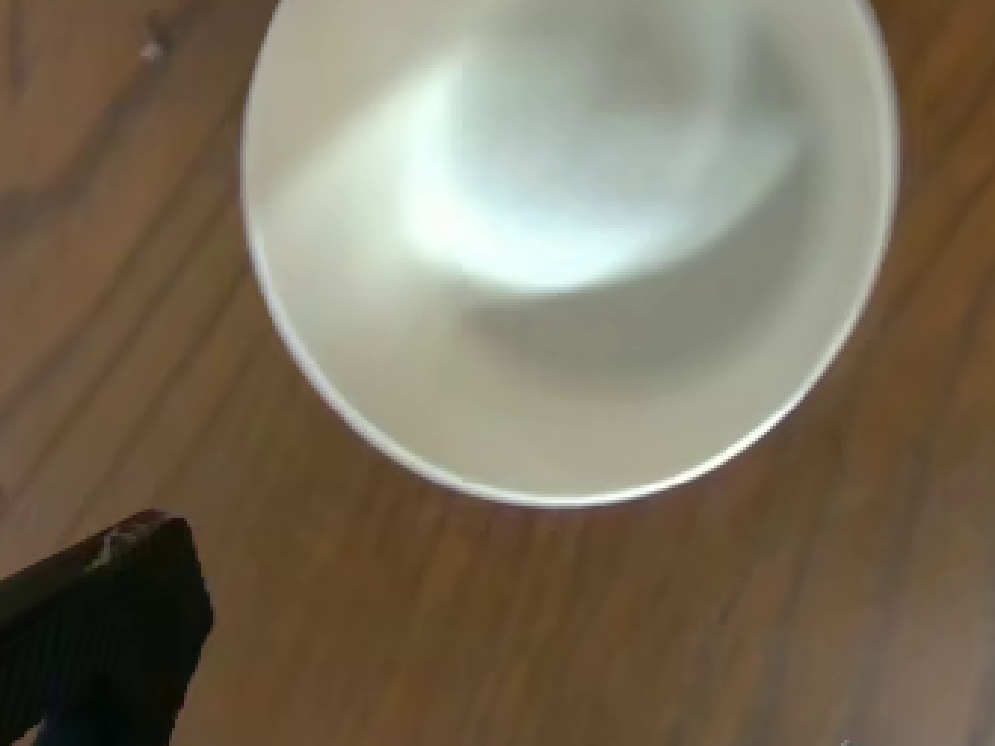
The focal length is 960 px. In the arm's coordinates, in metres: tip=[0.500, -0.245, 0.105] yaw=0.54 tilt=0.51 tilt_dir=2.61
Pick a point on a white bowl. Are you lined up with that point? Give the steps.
White bowl: at (555, 401)
Where the gripper would land: (782, 427)
Gap right in the image ≈ -0.044 m
Gap up in the image ≈ 0.006 m
Image right, in the arm's axes = (cos(yaw), sin(yaw)) = (cos(0.54), sin(0.54)) = (0.858, 0.514)
Image up, in the arm's axes = (-sin(yaw), cos(yaw)) = (-0.514, 0.858)
Move = gap right * image right + gap up * image up = -0.044 * (0.858, 0.514) + 0.006 * (-0.514, 0.858) = (-0.041, -0.017) m
New position = tip + move = (0.500, -0.245) + (-0.041, -0.017) = (0.459, -0.262) m
Length of the move = sqrt((-0.041)^2 + (-0.017)^2) = 0.044 m
Lined up (within 0.02 m)? 0.044 >= 0.02, so no
